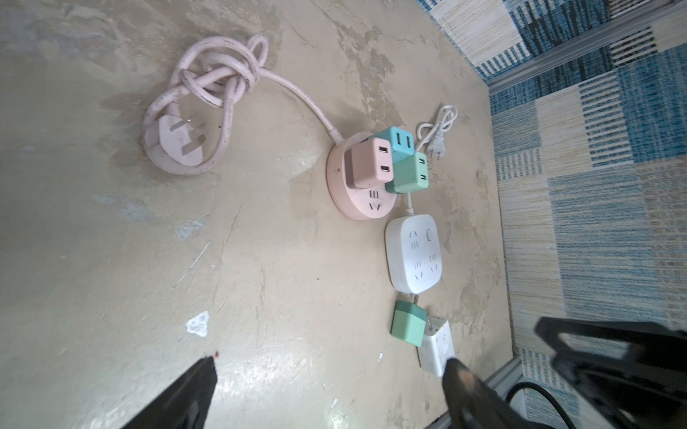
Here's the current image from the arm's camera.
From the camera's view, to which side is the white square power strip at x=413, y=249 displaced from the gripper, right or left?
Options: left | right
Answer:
right
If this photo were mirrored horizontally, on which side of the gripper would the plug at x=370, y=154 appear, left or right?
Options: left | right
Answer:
left
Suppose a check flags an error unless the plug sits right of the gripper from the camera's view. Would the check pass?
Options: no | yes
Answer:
yes
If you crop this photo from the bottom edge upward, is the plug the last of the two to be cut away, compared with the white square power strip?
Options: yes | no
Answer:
yes
